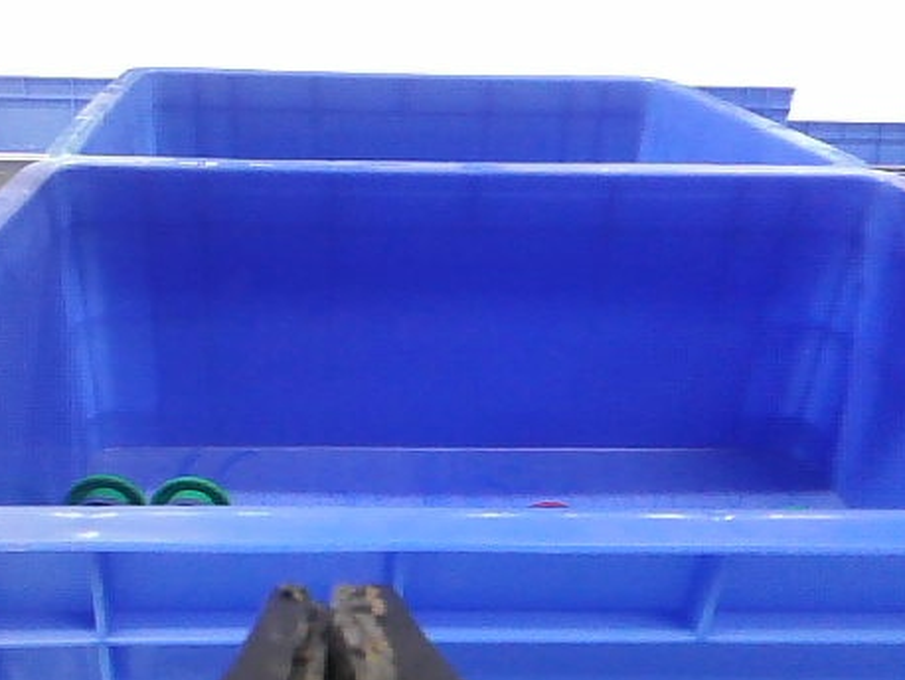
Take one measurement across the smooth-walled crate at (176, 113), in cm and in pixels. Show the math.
Real span ≈ 43.6 cm
Edges: (84, 111), (778, 125)
Span in pixels = √((778 − 84)² + (125 − 111)²) = 694 px
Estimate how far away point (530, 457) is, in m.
0.54
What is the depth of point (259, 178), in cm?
47.1
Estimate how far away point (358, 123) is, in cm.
78.4
